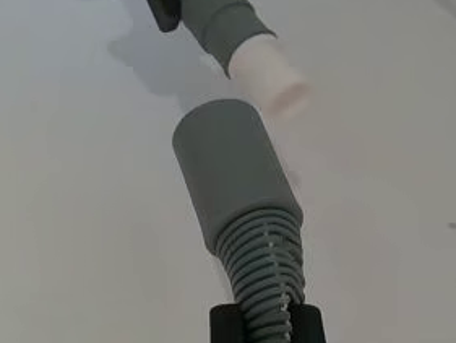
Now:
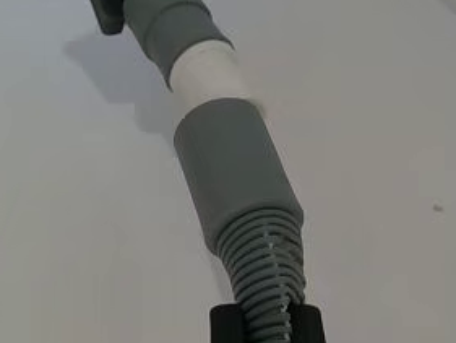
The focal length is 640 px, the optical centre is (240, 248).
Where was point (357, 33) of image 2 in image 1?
[380, 50]
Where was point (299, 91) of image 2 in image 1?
[322, 107]
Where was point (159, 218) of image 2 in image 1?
[186, 228]
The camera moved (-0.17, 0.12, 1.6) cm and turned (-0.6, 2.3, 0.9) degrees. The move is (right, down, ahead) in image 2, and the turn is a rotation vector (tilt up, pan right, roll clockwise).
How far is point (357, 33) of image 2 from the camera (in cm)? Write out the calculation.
In image 1: (380, 50)
Lens distortion: small
Without the rotation = (380, 50) rotated by (0.6, -2.3, -0.9) degrees = (351, 42)
Disparity in y = 42 - 33 = 9 px, too small to triangulate
Depth ≈ 44.0 cm
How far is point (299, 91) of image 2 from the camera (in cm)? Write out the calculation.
In image 1: (322, 107)
Lens distortion: small
Without the rotation = (322, 107) rotated by (0.6, -2.3, -0.9) degrees = (294, 100)
Disparity in y = 100 - 91 = 9 px, too small to triangulate
Depth ≈ 39.5 cm
